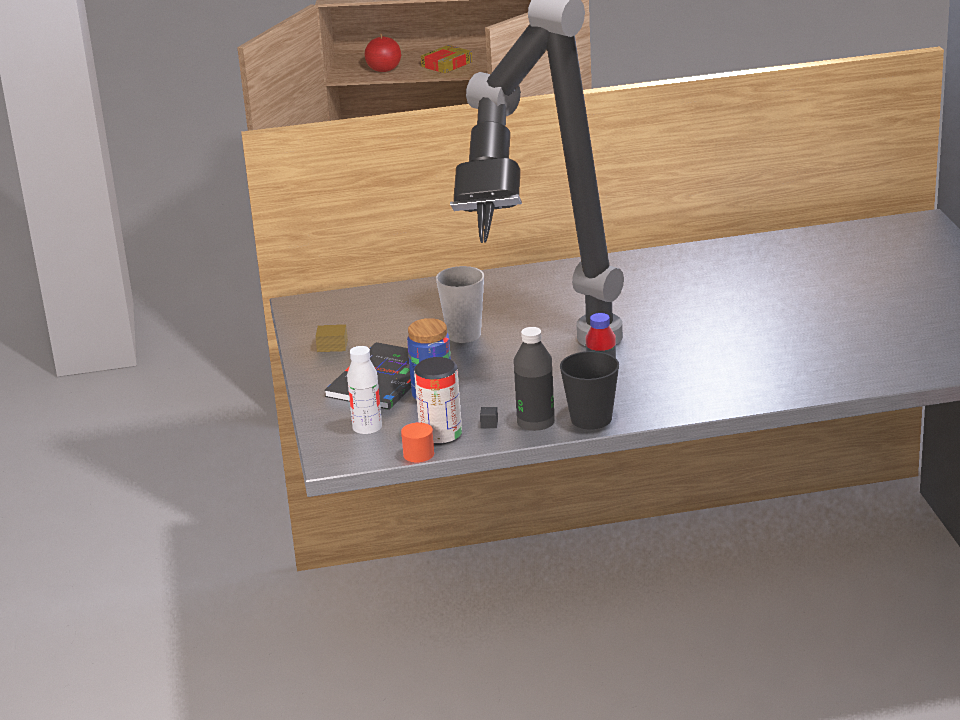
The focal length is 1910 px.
The block at [489, 417] — depth? Use a full sentence. The estimated depth of the block at [489, 417] from the camera is 9.7 feet.
What's the depth to the cylinder at [417, 442]? Use a full sentence. The range from the camera to the cylinder at [417, 442] is 9.4 feet.
Quick one: depth of the can at [439, 398]? Use a full sentence. The distance between the lens and the can at [439, 398] is 9.5 feet.
Depth check: is pixel [614, 337] in front of pixel [161, 601] from the camera's point of view? Yes.
Where along the depth axis is pixel [399, 76], counting from the camera? Use a full sentence. From the look of it, pixel [399, 76] is 13.6 feet from the camera.
What is the distance between pixel [161, 601] and the can at [439, 398], measured point to point? Use a full sentence. Going straight from pixel [161, 601] to the can at [439, 398] covers 3.5 feet.
